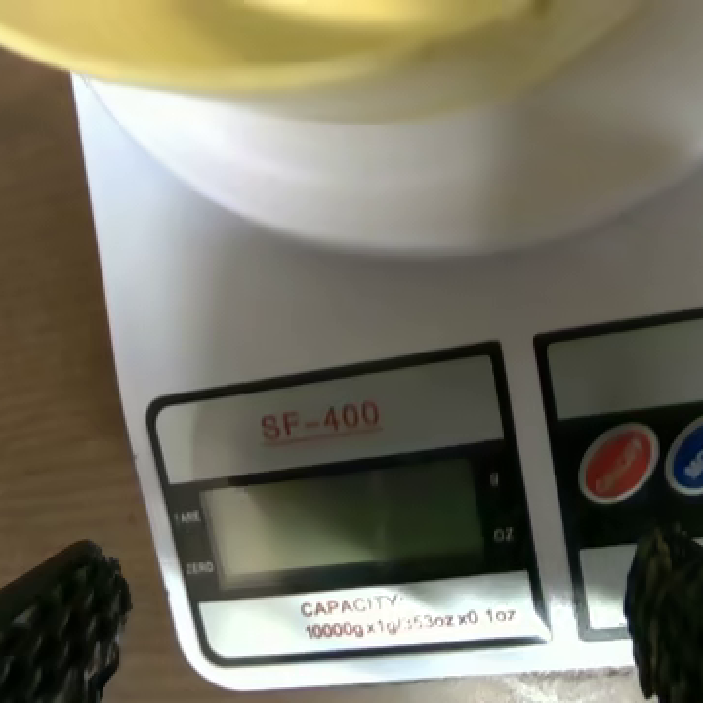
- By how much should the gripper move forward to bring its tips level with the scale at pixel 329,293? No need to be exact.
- 4 cm from the fingertips.
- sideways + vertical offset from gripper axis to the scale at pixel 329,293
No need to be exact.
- It's 1 cm to the left and 3 cm up in the gripper's frame.
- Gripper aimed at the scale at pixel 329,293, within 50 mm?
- yes
